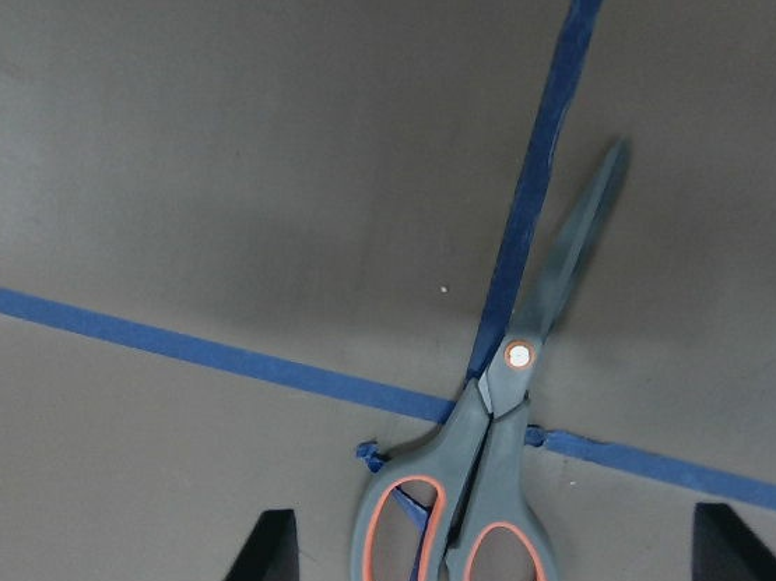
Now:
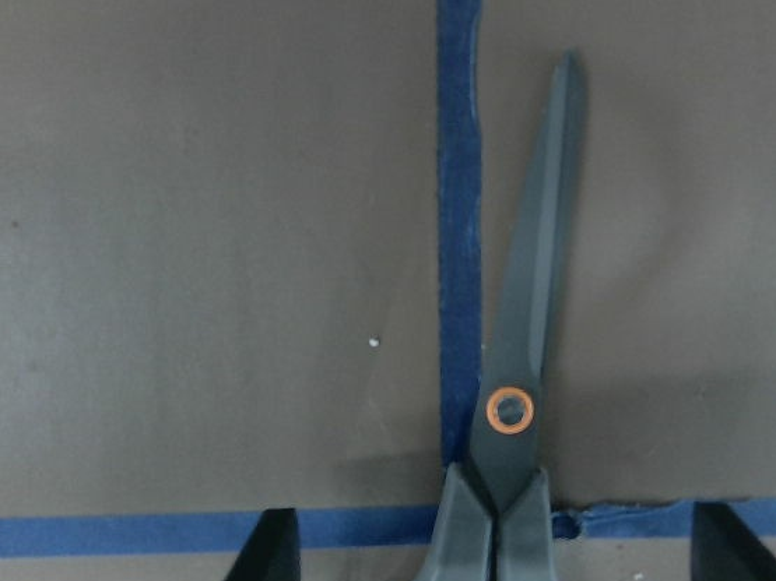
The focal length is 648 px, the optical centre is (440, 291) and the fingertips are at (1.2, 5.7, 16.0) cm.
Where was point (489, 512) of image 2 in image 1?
[488, 416]
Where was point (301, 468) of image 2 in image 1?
[374, 353]
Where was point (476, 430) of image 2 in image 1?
[494, 362]
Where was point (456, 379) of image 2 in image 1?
[490, 326]
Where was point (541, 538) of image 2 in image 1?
[516, 442]
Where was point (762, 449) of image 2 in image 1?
[679, 423]
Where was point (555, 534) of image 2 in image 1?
[526, 441]
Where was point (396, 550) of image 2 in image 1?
[421, 423]
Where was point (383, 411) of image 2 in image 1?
[437, 333]
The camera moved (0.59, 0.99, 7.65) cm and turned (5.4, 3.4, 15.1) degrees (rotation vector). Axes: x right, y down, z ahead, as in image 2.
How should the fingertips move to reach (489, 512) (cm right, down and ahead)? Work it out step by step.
Same point in image 1: (488, 416)
Lens distortion: small
With the camera's turn undone = (488, 416) rotated by (-5.4, -3.4, -15.1) degrees = (490, 467)
Shift in y = 467 − 512 = -45 px
Pixels from centre = 467 − 291 = 176 px
Depth = (focal length × move down − pixels from centre × move ahead) ÷ shift = (648 × 0.99 − 176 × 7.65) ÷ (-45) = (641.52 − 1346.4) ÷ (-45) = -704.88 ÷ (-45) = 15.7 cm
Right of the camera = (x − centre x) × depth ÷ focal length = (489 − 440) × 15.7 ÷ 648 = 1.2 cm
Down from the camera = (y − centre y) × depth ÷ focal length = (512 − 291) × 15.7 ÷ 648 = 5.4 cm
Offset = (right, down, depth) − fingertips = (1.2, 5.4, 15.7) − (1.2, 5.7, 16.0) = (0.0, -0.3, -0.3) cm
Between the fingers? yes
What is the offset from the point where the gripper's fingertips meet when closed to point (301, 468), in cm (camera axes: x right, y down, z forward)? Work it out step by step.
Same point in image 1: (374, 353)
Lens distortion: small
With the camera's turn undone = (374, 353) rotated by (-5.4, -3.4, -15.1) degrees = (361, 436)
Shift in x = 361 − 301 = 60 px
Pixels from centre = 361 − 440 = -79 px
Depth = (focal length × move right − pixels from centre × move ahead) ÷ shift = (648 × 0.59 − (-79) × 7.65) ÷ 60 = (382.32 − (-604.35)) ÷ 60 = 986.67 ÷ 60 = 16.4 cm
Right of the camera = (x − centre x) × depth ÷ focal length = (301 − 440) × 16.4 ÷ 648 = -3.5 cm
Down from the camera = (y − centre y) × depth ÷ focal length = (468 − 291) × 16.4 ÷ 648 = 4.5 cm
Offset = (right, down, depth) − fingertips = (-3.5, 4.5, 16.4) − (1.2, 5.7, 16.0) = (-4.7, -1.2, 0.4) cm
Between the fingers? maybe
